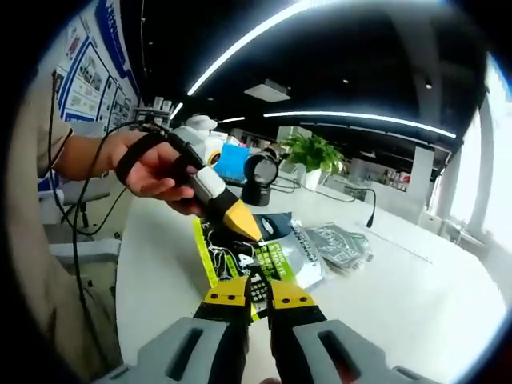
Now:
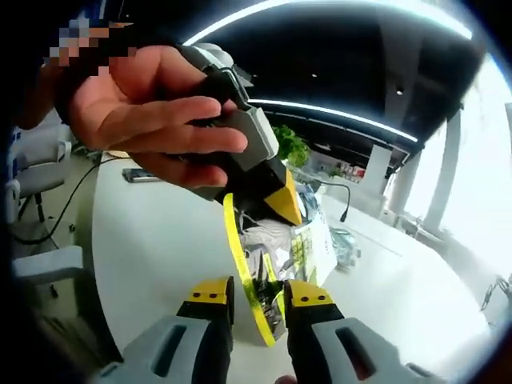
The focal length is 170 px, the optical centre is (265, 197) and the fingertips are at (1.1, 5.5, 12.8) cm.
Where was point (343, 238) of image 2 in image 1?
[356, 242]
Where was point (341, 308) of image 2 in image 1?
[323, 310]
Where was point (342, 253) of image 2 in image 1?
[348, 256]
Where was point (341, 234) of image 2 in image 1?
[355, 237]
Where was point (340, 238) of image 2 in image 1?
[353, 242]
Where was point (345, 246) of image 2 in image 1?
[355, 249]
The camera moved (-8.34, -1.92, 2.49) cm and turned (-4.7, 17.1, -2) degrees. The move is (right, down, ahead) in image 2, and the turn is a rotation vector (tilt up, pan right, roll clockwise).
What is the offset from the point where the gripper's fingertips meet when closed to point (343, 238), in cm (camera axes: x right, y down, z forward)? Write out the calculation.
In image 1: (356, 242)
Lens distortion: large, but it has little effect on this depth
With the camera's turn undone = (356, 242) rotated by (4.7, -17.1, 2) degrees = (296, 226)
Disparity in x = 296 - 343 = -47 px
Pixels from centre = 296 - 265 = 31 px
Depth = (focal length * move right - pixels from centre * move ahead) / disparity = (170 * (-8.34) - 31 * 2.49) / (-47) = (-1417.8 - 77.19) / (-47) = -1494.99 / (-47) = 31.8 cm
Right of the camera ~ 16.1 cm
Down from the camera ~ 8.6 cm
Offset = (right, down, depth) - fingertips = (16.1, 8.6, 31.8) - (1.1, 5.5, 12.8) = (15.0, 3.1, 19.0) cm
Would the fingertips close on that exact spot? no
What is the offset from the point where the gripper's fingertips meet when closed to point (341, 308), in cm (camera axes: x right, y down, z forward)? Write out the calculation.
In image 1: (323, 310)
Lens distortion: too large to triangulate
Depth by eye ~ 14.9 cm
Right of the camera ~ 8.6 cm
Down from the camera ~ 12.7 cm
Offset = (right, down, depth) - fingertips = (8.6, 12.7, 14.9) - (1.1, 5.5, 12.8) = (7.5, 7.2, 2.1) cm
Would the fingertips close on that exact spot? no
